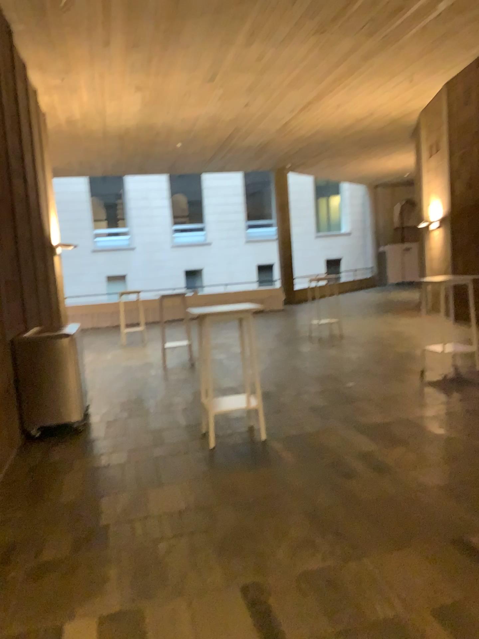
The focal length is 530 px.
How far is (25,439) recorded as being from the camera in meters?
5.00

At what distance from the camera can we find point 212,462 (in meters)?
4.26

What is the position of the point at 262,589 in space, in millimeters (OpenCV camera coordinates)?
(111, 1307, 2520)

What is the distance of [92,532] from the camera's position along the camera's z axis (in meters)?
3.23

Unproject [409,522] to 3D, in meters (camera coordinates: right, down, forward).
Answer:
(0.98, 1.20, 3.06)

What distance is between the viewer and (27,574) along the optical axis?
9.32 ft

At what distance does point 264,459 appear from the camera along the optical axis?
4234mm

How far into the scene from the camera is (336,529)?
3.05 m

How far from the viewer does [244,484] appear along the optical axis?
3.78 metres

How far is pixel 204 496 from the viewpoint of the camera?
3.62 metres

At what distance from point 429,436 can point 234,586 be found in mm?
2457

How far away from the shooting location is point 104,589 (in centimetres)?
262

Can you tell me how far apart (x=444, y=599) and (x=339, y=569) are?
50 centimetres

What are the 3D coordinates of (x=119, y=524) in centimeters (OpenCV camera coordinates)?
(-74, 131, 330)
